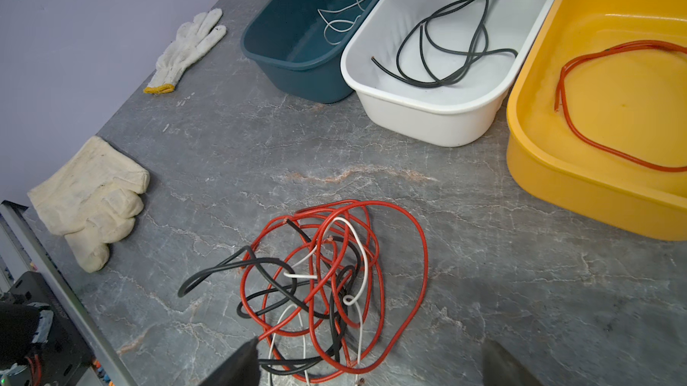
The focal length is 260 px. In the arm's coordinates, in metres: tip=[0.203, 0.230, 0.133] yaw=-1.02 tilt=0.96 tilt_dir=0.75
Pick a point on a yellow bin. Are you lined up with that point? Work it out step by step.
Yellow bin: pixel (649, 100)
Spot straight below the gripper: (409, 351)
Offset right in the image ≈ 0.225 m
Offset up in the image ≈ 0.182 m
Image right, in the arm's axes = (cos(yaw), sin(yaw)) = (cos(-1.02), sin(-1.02)) = (0.523, -0.852)
Image up, in the arm's axes = (-sin(yaw), cos(yaw)) = (0.852, 0.523)
Move = offset right · image right + offset up · image up = 0.225 · (0.523, -0.852) + 0.182 · (0.852, 0.523) = (0.273, -0.097) m
New position = tip + move = (0.203, 0.230) + (0.273, -0.097) = (0.476, 0.133) m
Length of the move = √(0.273² + (-0.097)²) = 0.290 m
Lined up (within 0.02 m)? 0.290 ≥ 0.02, so no
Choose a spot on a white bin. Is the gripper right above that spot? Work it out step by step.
White bin: pixel (445, 116)
Spot straight below the gripper: (409, 351)
Offset right in the image ≈ 0.050 m
Offset up in the image ≈ 0.159 m
Image right, in the arm's axes = (cos(yaw), sin(yaw)) = (cos(-1.02), sin(-1.02)) = (0.523, -0.852)
Image up, in the arm's axes = (-sin(yaw), cos(yaw)) = (0.852, 0.523)
Move = offset right · image right + offset up · image up = 0.050 · (0.523, -0.852) + 0.159 · (0.852, 0.523) = (0.162, 0.041) m
New position = tip + move = (0.203, 0.230) + (0.162, 0.041) = (0.365, 0.271) m
Length of the move = √(0.162² + 0.041²) = 0.167 m
Lined up (within 0.02 m)? 0.167 ≥ 0.02, so no
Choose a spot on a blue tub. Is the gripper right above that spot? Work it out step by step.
Blue tub: pixel (283, 41)
Spot straight below the gripper: (409, 351)
Offset right in the image ≈ -0.151 m
Offset up in the image ≈ 0.375 m
Image right, in the arm's axes = (cos(yaw), sin(yaw)) = (cos(-1.02), sin(-1.02)) = (0.523, -0.852)
Image up, in the arm's axes = (-sin(yaw), cos(yaw)) = (0.852, 0.523)
Move = offset right · image right + offset up · image up = -0.151 · (0.523, -0.852) + 0.375 · (0.852, 0.523) = (0.241, 0.325) m
New position = tip + move = (0.203, 0.230) + (0.241, 0.325) = (0.444, 0.555) m
Length of the move = √(0.241² + 0.325²) = 0.405 m
Lined up (within 0.02 m)? 0.405 ≥ 0.02, so no
